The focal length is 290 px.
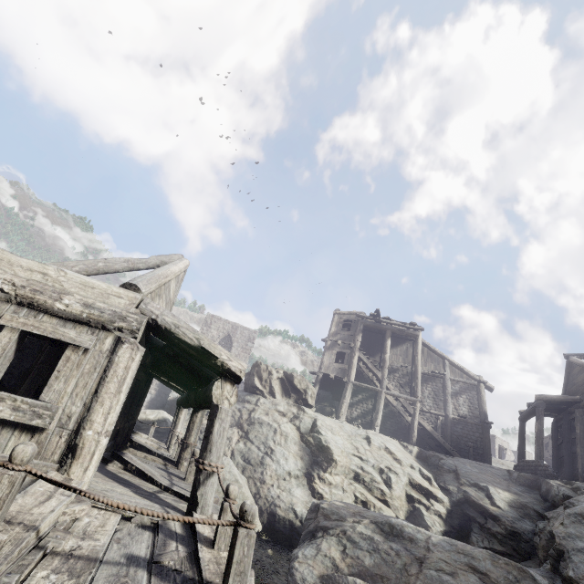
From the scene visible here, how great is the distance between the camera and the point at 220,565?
337 cm

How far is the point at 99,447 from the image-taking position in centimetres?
452

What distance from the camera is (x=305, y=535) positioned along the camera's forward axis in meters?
7.74

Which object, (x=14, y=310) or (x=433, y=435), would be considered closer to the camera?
(x=14, y=310)

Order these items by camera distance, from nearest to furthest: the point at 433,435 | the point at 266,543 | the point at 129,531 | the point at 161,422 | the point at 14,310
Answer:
the point at 129,531
the point at 14,310
the point at 266,543
the point at 433,435
the point at 161,422

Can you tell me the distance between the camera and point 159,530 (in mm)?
4098

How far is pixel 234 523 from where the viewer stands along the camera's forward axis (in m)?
3.06

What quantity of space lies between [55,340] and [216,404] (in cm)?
296

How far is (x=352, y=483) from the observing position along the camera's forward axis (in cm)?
1347

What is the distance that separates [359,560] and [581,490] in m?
11.0

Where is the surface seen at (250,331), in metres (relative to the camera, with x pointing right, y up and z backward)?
(-4.68, -4.48, -32.94)

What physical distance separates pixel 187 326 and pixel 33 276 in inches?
106

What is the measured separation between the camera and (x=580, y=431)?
57.4 ft

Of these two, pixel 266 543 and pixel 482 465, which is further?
pixel 482 465

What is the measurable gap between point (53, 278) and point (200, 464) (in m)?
4.17

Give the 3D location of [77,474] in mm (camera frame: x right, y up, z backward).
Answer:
(-3122, -2645, -4242)

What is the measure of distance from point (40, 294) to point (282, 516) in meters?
11.9

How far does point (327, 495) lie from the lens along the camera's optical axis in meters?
12.5

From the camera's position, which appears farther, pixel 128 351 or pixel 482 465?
pixel 482 465

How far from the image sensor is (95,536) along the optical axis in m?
3.53

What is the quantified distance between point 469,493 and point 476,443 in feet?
25.6

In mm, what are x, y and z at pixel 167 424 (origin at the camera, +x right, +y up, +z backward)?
(-8851, -9435, -20750)

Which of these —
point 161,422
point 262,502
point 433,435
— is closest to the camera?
point 262,502
